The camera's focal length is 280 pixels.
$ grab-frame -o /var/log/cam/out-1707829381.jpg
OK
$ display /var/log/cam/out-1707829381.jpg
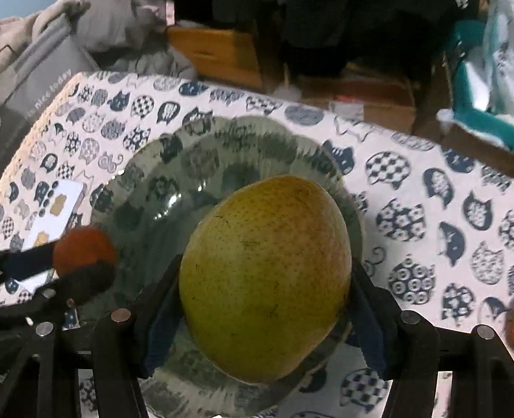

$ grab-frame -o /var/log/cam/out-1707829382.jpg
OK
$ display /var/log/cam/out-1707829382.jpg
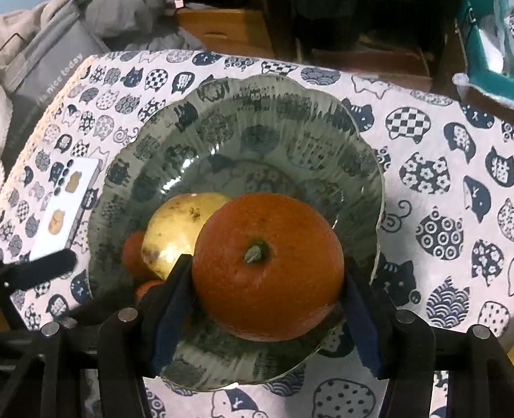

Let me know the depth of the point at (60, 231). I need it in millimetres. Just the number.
282
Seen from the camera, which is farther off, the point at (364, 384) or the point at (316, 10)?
point at (316, 10)
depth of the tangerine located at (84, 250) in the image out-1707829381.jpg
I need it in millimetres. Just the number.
142
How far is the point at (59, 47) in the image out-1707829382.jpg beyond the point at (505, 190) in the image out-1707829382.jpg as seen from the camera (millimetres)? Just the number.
191
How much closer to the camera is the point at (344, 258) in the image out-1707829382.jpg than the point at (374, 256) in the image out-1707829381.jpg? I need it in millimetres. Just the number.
82
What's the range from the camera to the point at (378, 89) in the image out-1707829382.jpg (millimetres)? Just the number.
226
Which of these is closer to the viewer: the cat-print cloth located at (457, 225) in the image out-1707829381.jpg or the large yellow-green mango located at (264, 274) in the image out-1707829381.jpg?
large yellow-green mango
